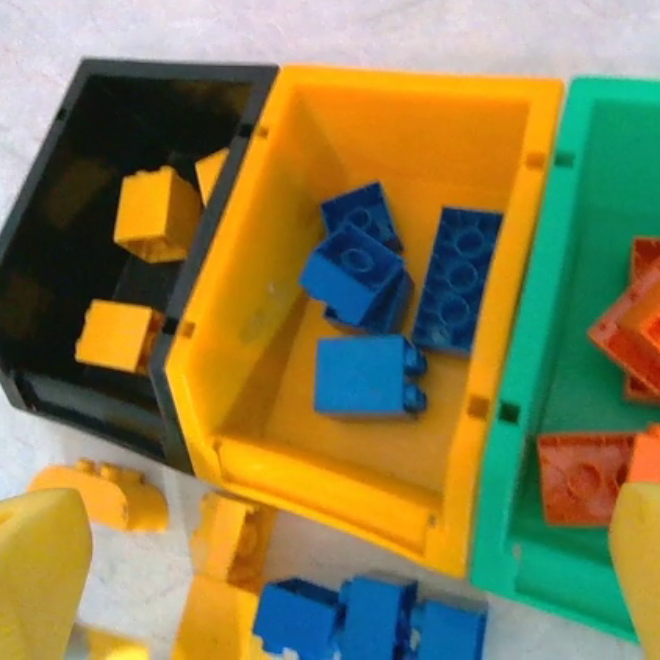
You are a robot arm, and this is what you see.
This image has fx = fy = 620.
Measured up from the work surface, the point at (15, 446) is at 0.0 cm.
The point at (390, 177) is 2.1 cm above the work surface.
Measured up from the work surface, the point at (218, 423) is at 4.7 cm.
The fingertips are 18.1 cm off the work surface.
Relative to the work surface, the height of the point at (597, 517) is 2.5 cm.
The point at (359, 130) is 5.4 cm above the work surface.
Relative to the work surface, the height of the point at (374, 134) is 5.3 cm.
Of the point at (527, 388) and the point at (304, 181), the point at (304, 181) is lower.
